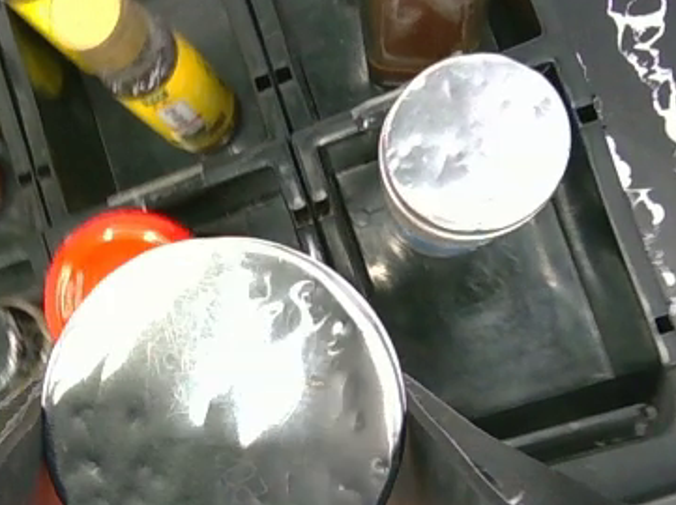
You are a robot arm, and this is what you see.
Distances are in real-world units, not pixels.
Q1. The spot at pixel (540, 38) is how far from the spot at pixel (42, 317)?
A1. 0.243m.

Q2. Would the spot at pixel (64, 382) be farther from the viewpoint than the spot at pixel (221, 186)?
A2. No.

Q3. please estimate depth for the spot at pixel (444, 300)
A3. 0.389m.

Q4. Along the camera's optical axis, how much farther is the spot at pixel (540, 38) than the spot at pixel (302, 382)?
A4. 0.209m.

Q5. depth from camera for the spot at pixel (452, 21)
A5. 0.314m.

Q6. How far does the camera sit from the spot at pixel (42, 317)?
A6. 0.314m.

